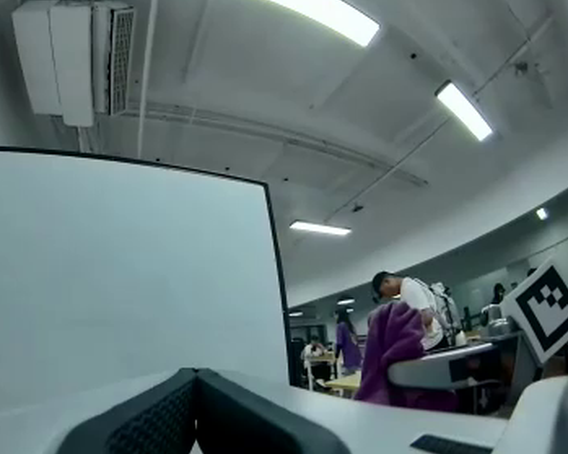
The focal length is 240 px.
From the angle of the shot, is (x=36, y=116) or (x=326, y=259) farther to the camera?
(x=326, y=259)

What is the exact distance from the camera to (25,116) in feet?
4.256

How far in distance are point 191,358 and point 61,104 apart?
203.7 cm

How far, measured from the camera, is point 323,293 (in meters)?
5.800

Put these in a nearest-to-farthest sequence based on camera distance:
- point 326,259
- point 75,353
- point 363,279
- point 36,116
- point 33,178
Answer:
point 75,353, point 33,178, point 36,116, point 363,279, point 326,259

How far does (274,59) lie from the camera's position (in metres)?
2.145

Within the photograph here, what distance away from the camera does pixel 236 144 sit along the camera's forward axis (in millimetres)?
3170

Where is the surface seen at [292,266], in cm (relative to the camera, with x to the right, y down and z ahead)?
(22.3, 97.8, 635.7)

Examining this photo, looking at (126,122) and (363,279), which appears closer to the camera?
(126,122)

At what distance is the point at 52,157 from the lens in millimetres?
512

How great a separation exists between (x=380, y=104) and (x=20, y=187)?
11.087ft

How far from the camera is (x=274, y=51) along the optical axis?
6.794 ft

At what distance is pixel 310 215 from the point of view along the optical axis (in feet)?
17.202

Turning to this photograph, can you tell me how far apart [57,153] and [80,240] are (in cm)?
32.1

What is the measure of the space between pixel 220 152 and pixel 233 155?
196 millimetres

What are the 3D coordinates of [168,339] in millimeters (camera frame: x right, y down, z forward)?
(-268, 279, 516)

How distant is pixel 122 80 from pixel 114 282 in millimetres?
1711

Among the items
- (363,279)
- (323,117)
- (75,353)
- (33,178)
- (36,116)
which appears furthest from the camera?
(363,279)

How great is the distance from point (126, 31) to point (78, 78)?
47.2cm

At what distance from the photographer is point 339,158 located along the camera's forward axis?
3539 mm

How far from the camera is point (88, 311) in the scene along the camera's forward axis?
16.73 inches

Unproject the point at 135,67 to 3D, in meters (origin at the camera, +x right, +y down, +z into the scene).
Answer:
(-1.214, -1.522, 1.771)

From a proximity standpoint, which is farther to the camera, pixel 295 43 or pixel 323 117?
pixel 323 117
